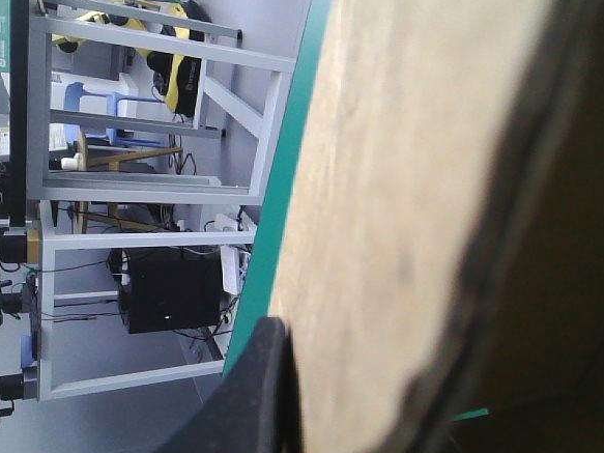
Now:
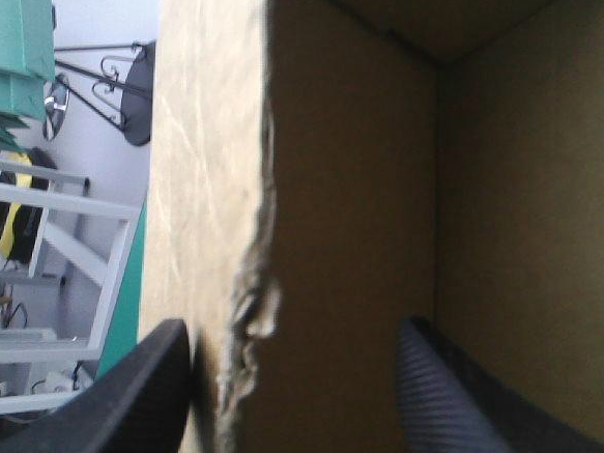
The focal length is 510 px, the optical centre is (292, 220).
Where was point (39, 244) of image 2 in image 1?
[201, 97]
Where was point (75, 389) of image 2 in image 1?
[240, 230]
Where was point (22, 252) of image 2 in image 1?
[186, 107]
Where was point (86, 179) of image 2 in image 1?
[239, 32]
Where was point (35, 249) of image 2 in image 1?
[197, 102]
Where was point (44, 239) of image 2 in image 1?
[204, 93]
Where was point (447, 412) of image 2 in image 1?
on the gripper
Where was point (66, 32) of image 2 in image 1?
out of view
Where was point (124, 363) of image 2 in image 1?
on the gripper
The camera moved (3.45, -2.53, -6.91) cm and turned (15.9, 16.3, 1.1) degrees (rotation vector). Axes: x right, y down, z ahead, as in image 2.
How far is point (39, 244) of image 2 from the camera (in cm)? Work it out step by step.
Match in image 1: (201, 97)
Lens distortion: small
With the camera's turn undone = (201, 97) rotated by (-15.9, -16.3, -1.1) degrees = (42, 240)
Parallax in y = 240 - 244 = -4 px, too small to triangulate
Estimated depth ≈ 358.0 cm
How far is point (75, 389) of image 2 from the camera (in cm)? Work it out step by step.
Match in image 1: (240, 230)
Lens distortion: small
With the camera's turn undone = (240, 230) rotated by (-15.9, -16.3, -1.1) degrees = (79, 386)
Parallax in x = 79 - 75 = 4 px, too small to triangulate
Estimated depth ≈ 264.6 cm
